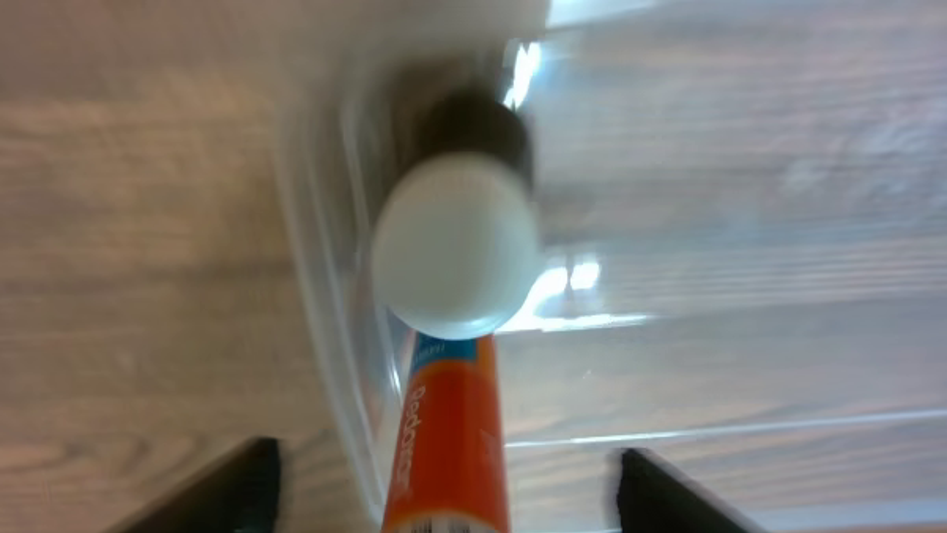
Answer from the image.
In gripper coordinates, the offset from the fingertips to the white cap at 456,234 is 0.002 m right, 0.044 m up and 0.006 m forward.
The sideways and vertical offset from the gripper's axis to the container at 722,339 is 0.120 m right and 0.046 m down.
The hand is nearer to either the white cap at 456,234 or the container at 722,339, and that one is the white cap.
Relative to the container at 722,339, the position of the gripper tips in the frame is lower.
